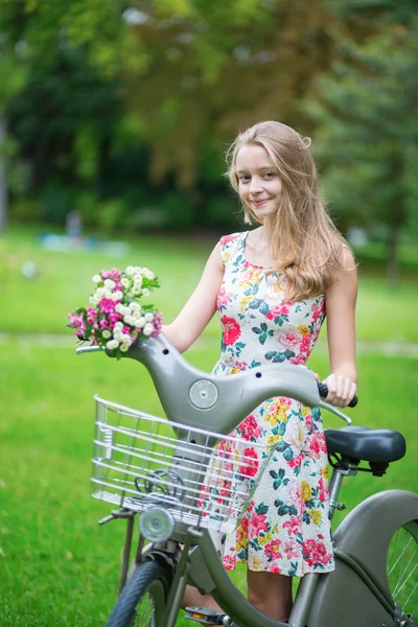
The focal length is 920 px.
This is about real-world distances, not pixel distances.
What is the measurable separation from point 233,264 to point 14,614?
1794mm

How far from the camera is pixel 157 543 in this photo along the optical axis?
247 cm

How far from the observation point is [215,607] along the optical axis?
311 cm

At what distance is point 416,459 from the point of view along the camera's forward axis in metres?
6.60

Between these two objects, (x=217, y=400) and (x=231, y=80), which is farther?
(x=231, y=80)

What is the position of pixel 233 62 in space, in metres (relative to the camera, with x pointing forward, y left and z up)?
(29.47, -0.79, 8.09)

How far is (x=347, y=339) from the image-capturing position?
9.49ft

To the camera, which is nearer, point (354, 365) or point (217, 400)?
point (217, 400)

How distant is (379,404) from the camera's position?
8.37 m

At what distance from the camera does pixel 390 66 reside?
65.3ft

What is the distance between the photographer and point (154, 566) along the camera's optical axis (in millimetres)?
2365

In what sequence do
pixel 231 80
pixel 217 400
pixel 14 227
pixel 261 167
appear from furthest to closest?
pixel 14 227, pixel 231 80, pixel 261 167, pixel 217 400

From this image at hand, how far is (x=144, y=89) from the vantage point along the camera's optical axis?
31312 millimetres

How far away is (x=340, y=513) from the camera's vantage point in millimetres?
5445

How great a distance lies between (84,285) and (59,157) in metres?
26.6

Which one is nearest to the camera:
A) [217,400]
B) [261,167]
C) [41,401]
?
[217,400]

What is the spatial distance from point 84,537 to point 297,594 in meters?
2.15

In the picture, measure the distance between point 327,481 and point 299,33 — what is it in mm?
25528

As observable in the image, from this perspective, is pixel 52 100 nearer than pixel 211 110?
No

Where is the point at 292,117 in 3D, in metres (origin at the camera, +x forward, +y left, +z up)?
(26.84, -2.44, 5.74)

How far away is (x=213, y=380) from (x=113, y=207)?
35018mm

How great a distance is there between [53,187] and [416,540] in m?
38.9

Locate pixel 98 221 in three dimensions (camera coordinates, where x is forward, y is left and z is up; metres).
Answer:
(38.16, 4.59, 3.85)
